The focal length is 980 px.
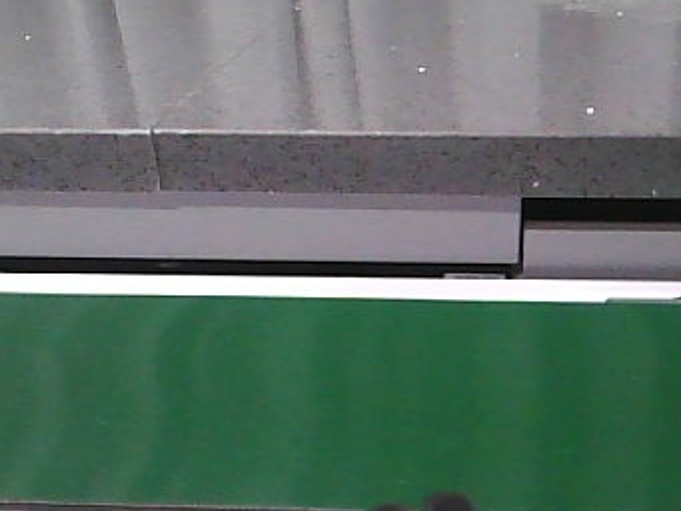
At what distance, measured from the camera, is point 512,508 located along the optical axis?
29.5cm

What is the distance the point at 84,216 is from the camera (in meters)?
0.639

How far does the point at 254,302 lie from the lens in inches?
17.07

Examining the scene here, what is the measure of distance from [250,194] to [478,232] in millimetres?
143

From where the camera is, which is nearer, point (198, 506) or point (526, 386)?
point (198, 506)

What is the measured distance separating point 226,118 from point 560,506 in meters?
0.384

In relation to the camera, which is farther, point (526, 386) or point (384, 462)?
point (526, 386)

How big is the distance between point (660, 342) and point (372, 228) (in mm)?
261

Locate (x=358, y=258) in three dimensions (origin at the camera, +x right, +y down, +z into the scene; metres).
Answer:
(0.012, 0.002, 0.629)

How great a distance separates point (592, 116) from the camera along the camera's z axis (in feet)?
1.932

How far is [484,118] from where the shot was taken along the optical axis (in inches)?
23.57

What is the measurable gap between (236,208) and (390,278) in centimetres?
10.6

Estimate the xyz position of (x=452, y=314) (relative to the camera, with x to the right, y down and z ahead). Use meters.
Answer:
(0.048, 0.025, 0.415)

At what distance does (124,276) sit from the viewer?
2.115 ft

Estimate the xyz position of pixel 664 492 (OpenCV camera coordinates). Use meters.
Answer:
(0.100, 0.073, 0.297)

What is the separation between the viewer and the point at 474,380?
0.365 meters

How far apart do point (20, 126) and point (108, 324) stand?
0.243m

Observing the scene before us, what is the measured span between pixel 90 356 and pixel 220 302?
6.3cm

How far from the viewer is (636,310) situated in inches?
16.13

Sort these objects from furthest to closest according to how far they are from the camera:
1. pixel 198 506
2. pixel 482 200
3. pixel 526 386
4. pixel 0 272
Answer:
1. pixel 0 272
2. pixel 482 200
3. pixel 526 386
4. pixel 198 506

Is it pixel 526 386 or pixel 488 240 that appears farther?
pixel 488 240

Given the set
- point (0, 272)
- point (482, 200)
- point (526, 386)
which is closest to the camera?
point (526, 386)

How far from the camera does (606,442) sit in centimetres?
32.4
